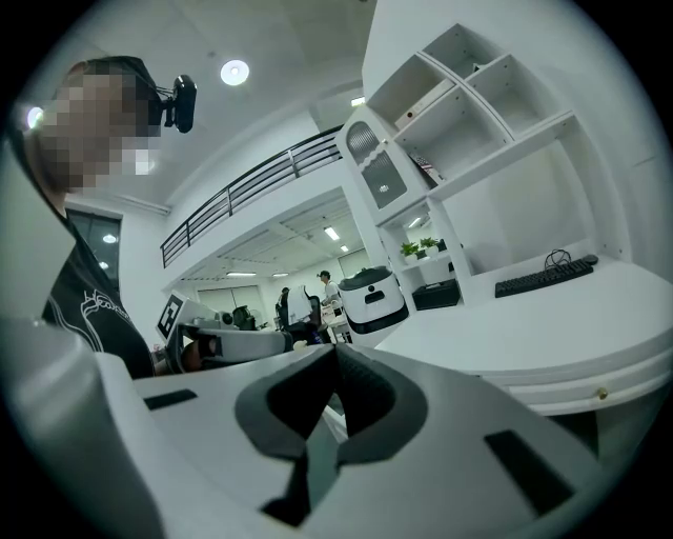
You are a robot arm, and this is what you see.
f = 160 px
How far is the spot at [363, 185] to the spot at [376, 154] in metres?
0.18 m

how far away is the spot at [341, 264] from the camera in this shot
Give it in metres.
4.62 m

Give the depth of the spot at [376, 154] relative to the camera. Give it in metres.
0.68 m

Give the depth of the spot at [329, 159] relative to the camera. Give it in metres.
2.43 m

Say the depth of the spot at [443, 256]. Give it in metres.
0.59 m

